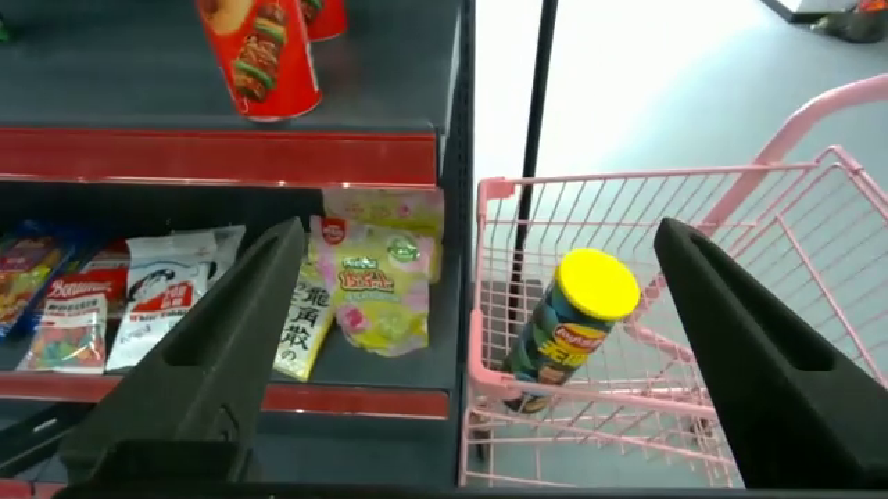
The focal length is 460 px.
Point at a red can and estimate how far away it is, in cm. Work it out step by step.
Location: (257, 35)
Edges: (221, 65), (309, 43)
Apparent size = sqrt((309 - 221)**2 + (65 - 43)**2) = 91 px
Physical size ~ 6.0 cm
Distance from the camera = focal length * physical size / apparent size = 460 * 6.0 / 91 = 30.3 cm
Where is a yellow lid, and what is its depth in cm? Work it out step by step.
Location: (597, 282)
Edges: (563, 258), (632, 310)
Apparent size = sqrt((632 - 563)**2 + (310 - 258)**2) = 86 px
Physical size ~ 6.8 cm
Distance from the camera = focal length * physical size / apparent size = 460 * 6.8 / 86 = 36.4 cm
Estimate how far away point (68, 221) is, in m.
0.847
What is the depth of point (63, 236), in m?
0.813
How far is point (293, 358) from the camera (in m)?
0.655
